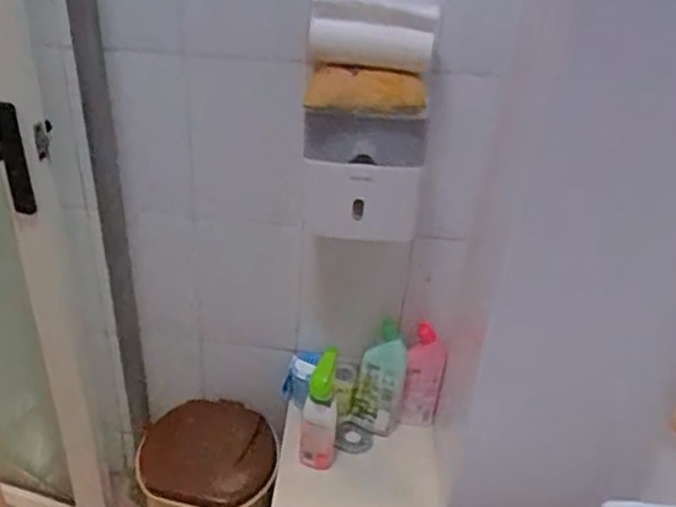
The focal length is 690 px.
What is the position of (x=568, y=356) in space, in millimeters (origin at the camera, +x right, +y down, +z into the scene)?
(395, 177, 1203)

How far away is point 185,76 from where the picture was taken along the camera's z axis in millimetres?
1054

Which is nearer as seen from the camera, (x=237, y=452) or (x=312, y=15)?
(x=312, y=15)

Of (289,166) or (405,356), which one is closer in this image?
(289,166)

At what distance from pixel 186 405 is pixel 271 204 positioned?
515 millimetres

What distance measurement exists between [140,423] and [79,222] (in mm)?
469

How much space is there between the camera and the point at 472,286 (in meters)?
1.208

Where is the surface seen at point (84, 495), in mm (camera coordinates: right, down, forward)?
(-530, 506, 1408)

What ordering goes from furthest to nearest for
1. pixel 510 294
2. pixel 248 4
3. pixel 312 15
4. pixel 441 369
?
1. pixel 441 369
2. pixel 510 294
3. pixel 248 4
4. pixel 312 15

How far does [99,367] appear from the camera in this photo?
1.397 metres

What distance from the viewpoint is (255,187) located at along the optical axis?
114.0cm

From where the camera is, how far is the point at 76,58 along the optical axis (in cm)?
99.7

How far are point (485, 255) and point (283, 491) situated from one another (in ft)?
1.863

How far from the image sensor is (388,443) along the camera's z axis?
132.3 cm

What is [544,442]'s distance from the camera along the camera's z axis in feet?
4.182

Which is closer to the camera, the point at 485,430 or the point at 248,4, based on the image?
the point at 248,4

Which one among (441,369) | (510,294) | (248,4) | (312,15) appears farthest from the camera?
(441,369)

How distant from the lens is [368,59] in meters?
0.952

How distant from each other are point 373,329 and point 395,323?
4.6 centimetres

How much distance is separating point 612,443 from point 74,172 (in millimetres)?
1008

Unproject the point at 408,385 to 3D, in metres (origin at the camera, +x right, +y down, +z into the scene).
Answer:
(0.134, 0.254, 1.324)

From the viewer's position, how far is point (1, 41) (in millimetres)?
905

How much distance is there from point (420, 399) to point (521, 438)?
0.196m
